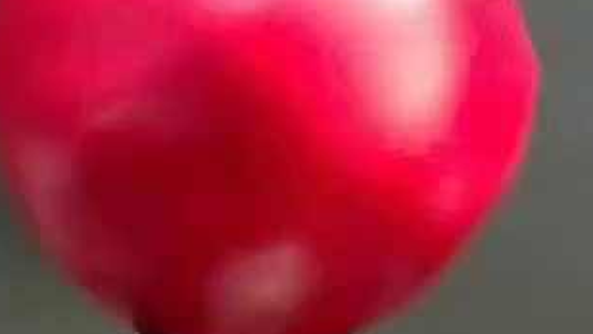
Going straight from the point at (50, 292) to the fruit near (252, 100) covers 8.5 cm.
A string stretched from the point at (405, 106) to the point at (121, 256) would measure 3.8 cm.
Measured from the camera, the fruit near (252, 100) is 6.9 cm away.
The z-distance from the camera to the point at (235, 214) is 7.2 cm.
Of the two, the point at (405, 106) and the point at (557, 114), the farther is the point at (557, 114).
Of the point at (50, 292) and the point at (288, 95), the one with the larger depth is the point at (50, 292).
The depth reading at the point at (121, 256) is 7.6 cm.
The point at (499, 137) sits 8.7 cm from the camera.
